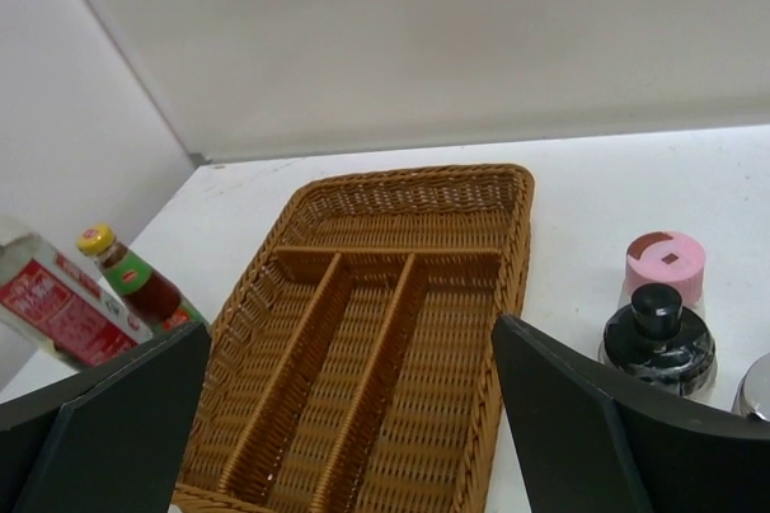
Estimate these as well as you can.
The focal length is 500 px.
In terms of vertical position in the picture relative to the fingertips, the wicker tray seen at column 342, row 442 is further down.
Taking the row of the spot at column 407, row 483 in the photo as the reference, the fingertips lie above it.
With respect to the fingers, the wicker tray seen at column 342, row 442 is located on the left.
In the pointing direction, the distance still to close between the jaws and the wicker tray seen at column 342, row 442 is 54 mm.
